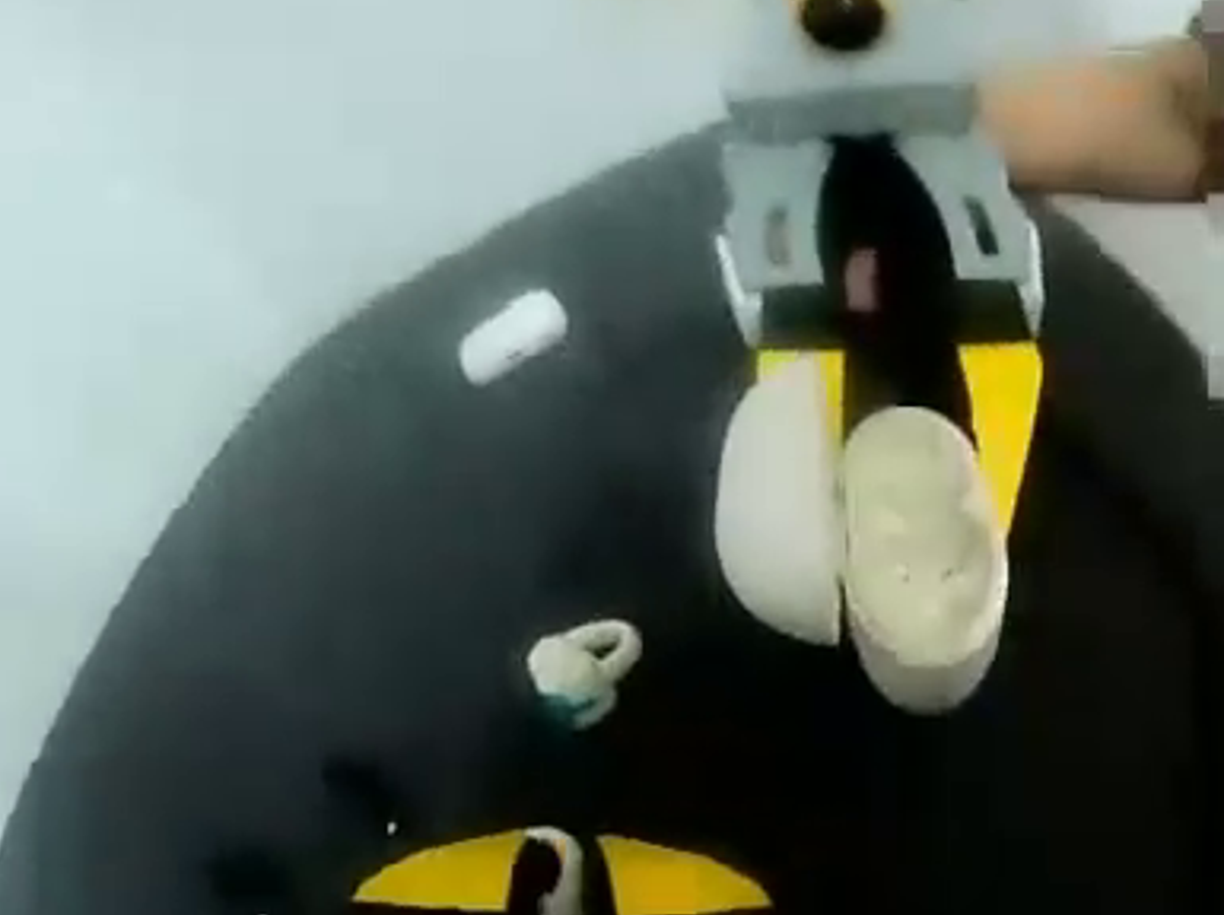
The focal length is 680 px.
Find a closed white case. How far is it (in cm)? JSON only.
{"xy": [513, 335], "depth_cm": 33.3}
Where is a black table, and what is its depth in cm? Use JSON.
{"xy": [319, 573], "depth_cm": 29.9}
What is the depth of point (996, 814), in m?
0.093
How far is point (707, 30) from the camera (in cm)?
46.8
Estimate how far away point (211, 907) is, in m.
0.180
